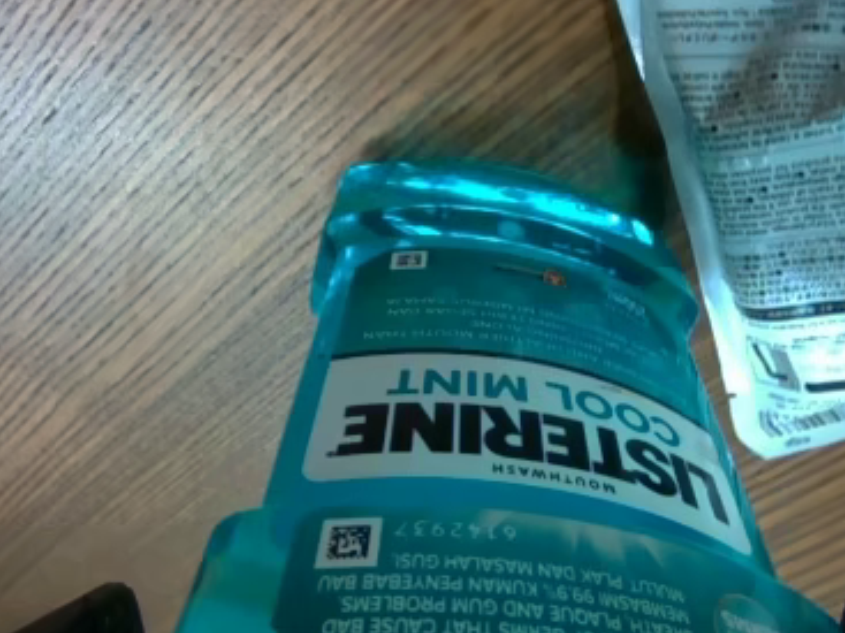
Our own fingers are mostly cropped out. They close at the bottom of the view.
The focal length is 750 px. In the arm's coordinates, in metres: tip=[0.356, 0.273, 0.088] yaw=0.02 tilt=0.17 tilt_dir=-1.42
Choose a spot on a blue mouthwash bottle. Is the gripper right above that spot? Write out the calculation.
Blue mouthwash bottle: at (489, 595)
Going straight down, the gripper lands at: (483, 259)
Gap right in the image ≈ 0.001 m
Gap up in the image ≈ 0.027 m, after correcting for the viewing angle (in raw pixels, the point is below the landing spot)
Image right, in the arm's axes = (cos(yaw), sin(yaw)) = (cos(0.02), sin(0.02)) = (1.000, 0.020)
Image up, in the arm's axes = (-sin(yaw), cos(yaw)) = (-0.020, 1.000)
Move = gap right × image right + gap up × image up = 0.001 × (1.000, 0.020) + 0.027 × (-0.020, 1.000) = (0.000, 0.027) m
New position = tip + move = (0.356, 0.273) + (0.000, 0.027) = (0.356, 0.300) m
Length of the move = √(0.000² + 0.027²) = 0.027 m
Lined up (within 0.02 m)? 0.027 ≥ 0.02, so no
